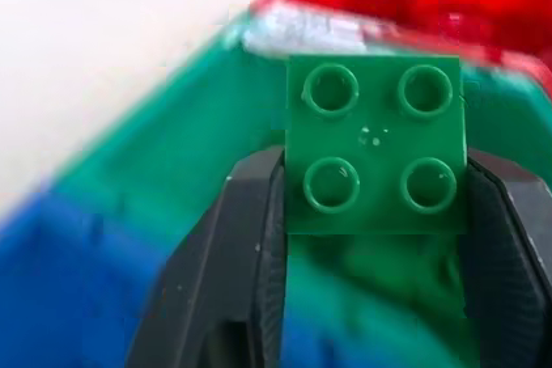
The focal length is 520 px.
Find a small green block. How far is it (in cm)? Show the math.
Position in the image: (376, 149)
Edge pixels: (285, 145), (465, 145)
Size in the image = 465 − 285 = 180 px
Physical size ≈ 3.0 cm
Depth = focal length × physical size / size in the image = 520 × 3.0 / 180 = 8.7 cm
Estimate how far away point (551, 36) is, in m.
0.29
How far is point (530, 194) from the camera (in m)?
0.07
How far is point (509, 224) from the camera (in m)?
0.07
